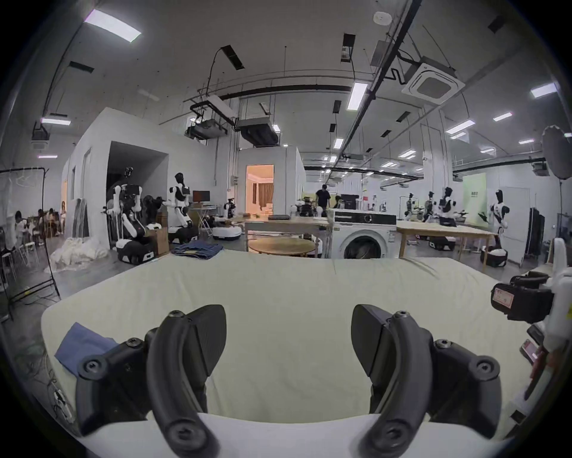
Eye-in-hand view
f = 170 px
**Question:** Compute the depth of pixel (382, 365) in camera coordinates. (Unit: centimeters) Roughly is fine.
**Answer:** 6 centimeters

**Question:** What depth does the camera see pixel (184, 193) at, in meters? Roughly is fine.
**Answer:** 3.21 meters

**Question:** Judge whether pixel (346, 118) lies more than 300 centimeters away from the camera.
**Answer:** yes

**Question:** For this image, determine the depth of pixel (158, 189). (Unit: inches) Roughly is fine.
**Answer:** 156 inches

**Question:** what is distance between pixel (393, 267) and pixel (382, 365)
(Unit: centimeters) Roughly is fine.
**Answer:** 93 centimeters

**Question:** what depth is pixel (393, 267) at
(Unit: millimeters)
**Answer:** 810 millimeters

